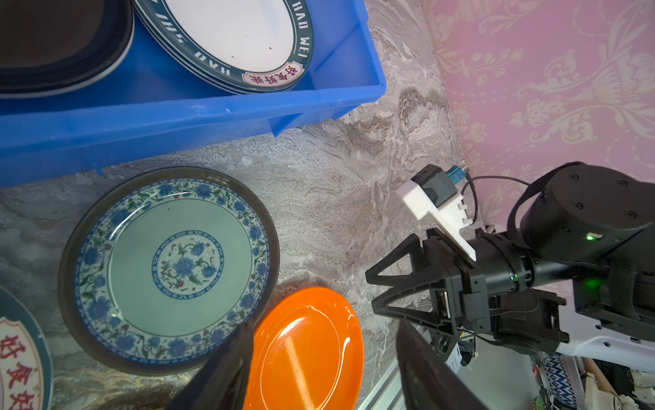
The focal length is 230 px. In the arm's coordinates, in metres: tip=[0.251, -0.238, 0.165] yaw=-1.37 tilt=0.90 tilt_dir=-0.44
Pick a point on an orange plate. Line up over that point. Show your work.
Orange plate: pixel (308, 356)
Spot straight below the gripper: (223, 290)
Error right in the image ≈ 0.093 m
Error up in the image ≈ -0.072 m
Image right, in the arm's axes = (cos(yaw), sin(yaw)) = (cos(-1.37), sin(-1.37)) = (0.199, -0.980)
Image up, in the arm's axes = (-sin(yaw), cos(yaw)) = (0.980, 0.199)
Move = error right × image right + error up × image up = 0.093 × (0.199, -0.980) + (-0.072) × (0.980, 0.199) = (-0.052, -0.105) m
New position = tip + move = (0.251, -0.238) + (-0.052, -0.105) = (0.199, -0.343) m
Distance to move = √((-0.052)² + (-0.105)²) = 0.117 m
Lined up before moving (within 0.02 m)? 0.117 ≥ 0.02, so no
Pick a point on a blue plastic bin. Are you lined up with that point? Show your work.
Blue plastic bin: pixel (151, 111)
Spot straight below the gripper: (223, 290)
Error right in the image ≈ -0.068 m
Error up in the image ≈ 0.098 m
Image right, in the arm's axes = (cos(yaw), sin(yaw)) = (cos(-1.37), sin(-1.37)) = (0.199, -0.980)
Image up, in the arm's axes = (-sin(yaw), cos(yaw)) = (0.980, 0.199)
Move = error right × image right + error up × image up = -0.068 × (0.199, -0.980) + 0.098 × (0.980, 0.199) = (0.083, 0.086) m
New position = tip + move = (0.251, -0.238) + (0.083, 0.086) = (0.334, -0.152) m
Distance to move = √(0.083² + 0.086²) = 0.120 m
Lined up (within 0.02 m)? 0.120 ≥ 0.02, so no
